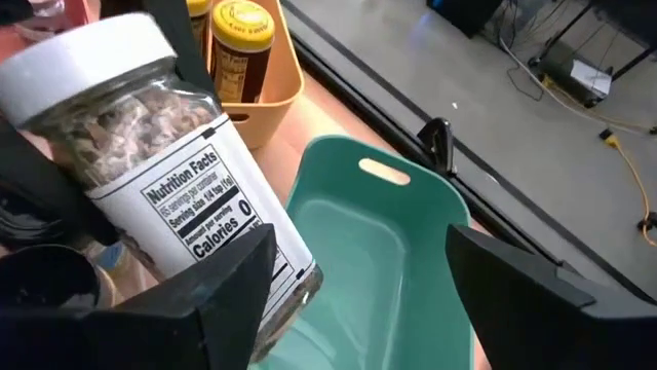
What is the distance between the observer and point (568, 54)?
2.497 metres

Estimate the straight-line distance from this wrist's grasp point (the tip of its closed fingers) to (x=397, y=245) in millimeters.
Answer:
231

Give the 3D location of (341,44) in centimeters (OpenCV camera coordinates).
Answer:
(7.8, -80.2, 191.1)

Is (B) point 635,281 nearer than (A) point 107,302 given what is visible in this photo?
No

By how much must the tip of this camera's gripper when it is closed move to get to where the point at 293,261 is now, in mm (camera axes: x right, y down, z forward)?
(-23, 9, 10)

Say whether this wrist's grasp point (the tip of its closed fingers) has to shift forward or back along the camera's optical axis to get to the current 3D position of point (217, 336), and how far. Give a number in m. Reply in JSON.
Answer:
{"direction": "back", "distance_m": 0.043}

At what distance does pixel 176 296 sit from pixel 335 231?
0.256 m

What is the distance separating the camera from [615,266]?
1770 mm

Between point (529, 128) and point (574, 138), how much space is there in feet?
1.291

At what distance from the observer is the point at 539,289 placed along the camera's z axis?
0.067 meters

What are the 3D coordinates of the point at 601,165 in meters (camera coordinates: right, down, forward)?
(1.778, -0.126, 2.161)

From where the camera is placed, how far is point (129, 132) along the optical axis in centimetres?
8.5

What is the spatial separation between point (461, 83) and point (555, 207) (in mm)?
903

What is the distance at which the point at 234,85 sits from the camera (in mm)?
290

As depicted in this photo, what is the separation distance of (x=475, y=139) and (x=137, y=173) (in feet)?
6.557

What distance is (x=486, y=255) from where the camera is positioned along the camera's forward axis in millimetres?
85

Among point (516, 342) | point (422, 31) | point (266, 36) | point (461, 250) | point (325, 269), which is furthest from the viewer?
point (422, 31)

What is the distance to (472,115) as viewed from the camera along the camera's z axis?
77.38 inches

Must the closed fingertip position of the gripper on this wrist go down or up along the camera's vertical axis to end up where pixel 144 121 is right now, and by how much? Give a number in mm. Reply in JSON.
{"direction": "up", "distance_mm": 35}

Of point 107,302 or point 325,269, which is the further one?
point 325,269

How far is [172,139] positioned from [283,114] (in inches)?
8.12

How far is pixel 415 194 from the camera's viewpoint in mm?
301

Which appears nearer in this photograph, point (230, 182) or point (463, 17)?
point (230, 182)

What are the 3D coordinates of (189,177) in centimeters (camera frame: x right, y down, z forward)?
(-3.8, -0.2, 9.2)

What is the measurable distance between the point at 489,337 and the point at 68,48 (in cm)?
12.5

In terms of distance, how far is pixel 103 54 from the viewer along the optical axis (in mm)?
80

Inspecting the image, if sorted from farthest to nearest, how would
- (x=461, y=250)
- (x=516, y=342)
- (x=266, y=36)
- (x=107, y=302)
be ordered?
(x=266, y=36) → (x=107, y=302) → (x=461, y=250) → (x=516, y=342)
